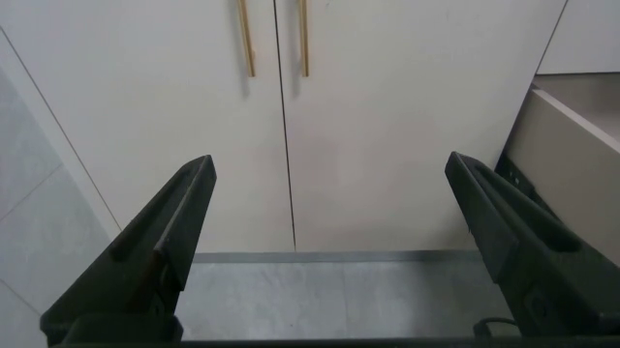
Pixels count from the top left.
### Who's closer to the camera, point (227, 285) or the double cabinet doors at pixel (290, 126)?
The double cabinet doors at pixel (290, 126)

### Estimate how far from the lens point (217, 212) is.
68.9 cm

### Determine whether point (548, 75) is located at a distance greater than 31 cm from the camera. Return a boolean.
True

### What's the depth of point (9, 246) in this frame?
50.0 cm

